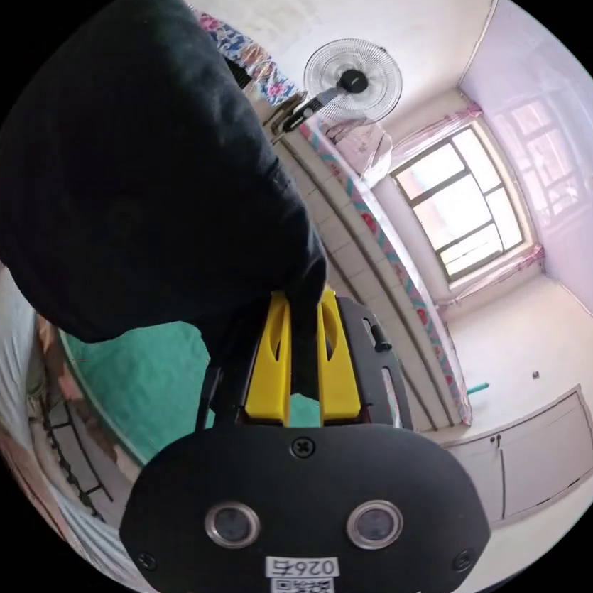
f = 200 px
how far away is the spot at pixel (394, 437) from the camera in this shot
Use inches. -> around 1.7in
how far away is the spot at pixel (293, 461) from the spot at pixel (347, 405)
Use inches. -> around 1.1in
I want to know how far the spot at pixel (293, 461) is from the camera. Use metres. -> around 0.041m
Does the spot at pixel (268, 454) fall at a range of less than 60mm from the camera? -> yes
